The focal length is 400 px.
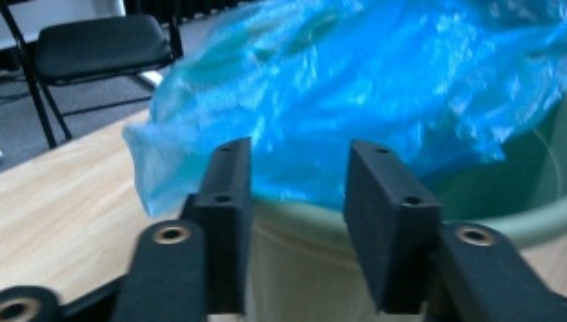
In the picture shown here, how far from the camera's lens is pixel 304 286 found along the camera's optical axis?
17.6cm

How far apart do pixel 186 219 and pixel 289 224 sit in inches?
2.93

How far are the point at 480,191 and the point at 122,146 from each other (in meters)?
0.398

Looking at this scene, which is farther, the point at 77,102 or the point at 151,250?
the point at 77,102

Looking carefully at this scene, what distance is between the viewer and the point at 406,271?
75 mm

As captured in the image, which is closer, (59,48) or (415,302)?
(415,302)

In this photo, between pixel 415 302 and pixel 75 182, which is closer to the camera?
pixel 415 302

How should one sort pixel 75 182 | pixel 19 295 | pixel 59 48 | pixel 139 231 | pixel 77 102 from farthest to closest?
pixel 77 102, pixel 59 48, pixel 75 182, pixel 139 231, pixel 19 295

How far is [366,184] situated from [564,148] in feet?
0.594

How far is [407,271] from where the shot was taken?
0.075 meters

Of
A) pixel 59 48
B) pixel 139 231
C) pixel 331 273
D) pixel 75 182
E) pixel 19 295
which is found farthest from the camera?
pixel 59 48

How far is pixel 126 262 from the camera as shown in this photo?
0.349m

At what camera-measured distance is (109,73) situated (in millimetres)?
1067

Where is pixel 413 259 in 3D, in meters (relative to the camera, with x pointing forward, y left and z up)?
(0.074, -0.024, -0.018)

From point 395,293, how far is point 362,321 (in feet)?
0.369

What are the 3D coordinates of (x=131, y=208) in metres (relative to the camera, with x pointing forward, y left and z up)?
(0.402, 0.158, -0.049)

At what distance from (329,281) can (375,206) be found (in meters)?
0.093

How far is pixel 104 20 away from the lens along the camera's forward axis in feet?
4.205

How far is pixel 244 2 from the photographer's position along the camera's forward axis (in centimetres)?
265.7

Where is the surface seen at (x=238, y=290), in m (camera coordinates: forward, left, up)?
(0.080, 0.009, -0.026)

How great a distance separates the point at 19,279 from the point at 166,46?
934mm

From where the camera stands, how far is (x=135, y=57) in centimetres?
108.9

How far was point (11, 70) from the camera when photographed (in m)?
1.809
